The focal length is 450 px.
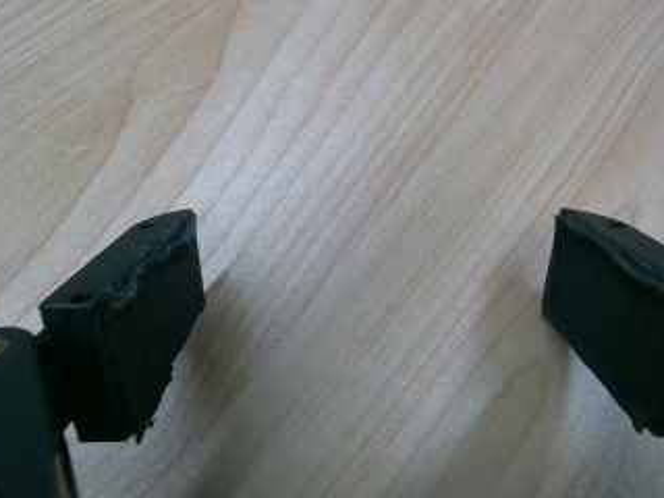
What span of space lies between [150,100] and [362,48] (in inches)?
2.49

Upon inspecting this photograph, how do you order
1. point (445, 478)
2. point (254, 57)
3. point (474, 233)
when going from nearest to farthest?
point (445, 478)
point (474, 233)
point (254, 57)

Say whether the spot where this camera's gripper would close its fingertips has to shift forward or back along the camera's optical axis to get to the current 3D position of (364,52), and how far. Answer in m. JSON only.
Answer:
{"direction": "forward", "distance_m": 0.023}

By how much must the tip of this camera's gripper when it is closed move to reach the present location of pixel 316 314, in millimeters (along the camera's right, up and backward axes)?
(-17, -13, 8)

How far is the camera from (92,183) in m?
0.12

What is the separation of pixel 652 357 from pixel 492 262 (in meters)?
0.05

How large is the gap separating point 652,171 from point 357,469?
0.350ft

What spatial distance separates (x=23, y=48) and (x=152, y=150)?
59mm

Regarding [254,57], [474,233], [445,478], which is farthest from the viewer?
[254,57]

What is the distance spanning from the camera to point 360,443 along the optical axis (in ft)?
0.30

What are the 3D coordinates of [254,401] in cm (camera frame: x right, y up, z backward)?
(-1.7, -3.2, -9.6)

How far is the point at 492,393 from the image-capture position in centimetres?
9.6

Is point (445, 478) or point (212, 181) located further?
point (212, 181)

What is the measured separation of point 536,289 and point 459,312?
1.9 centimetres

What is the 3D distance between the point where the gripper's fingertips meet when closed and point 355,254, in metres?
0.008

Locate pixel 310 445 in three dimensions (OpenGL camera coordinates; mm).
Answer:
(-4, -40, -93)

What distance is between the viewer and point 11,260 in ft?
0.36

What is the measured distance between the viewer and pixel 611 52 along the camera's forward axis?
13.4cm

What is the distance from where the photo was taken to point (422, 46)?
0.14 metres

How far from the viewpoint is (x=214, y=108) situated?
0.13 metres

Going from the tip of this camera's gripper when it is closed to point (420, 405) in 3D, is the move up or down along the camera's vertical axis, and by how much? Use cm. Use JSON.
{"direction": "down", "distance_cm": 3.1}

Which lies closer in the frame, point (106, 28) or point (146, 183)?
point (146, 183)

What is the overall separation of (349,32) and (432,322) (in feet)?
0.30

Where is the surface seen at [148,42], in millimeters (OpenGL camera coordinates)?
(-56, 63, -137)

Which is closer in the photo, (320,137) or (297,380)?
(297,380)

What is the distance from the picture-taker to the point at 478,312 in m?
0.10

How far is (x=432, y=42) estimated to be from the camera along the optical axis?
0.14 meters
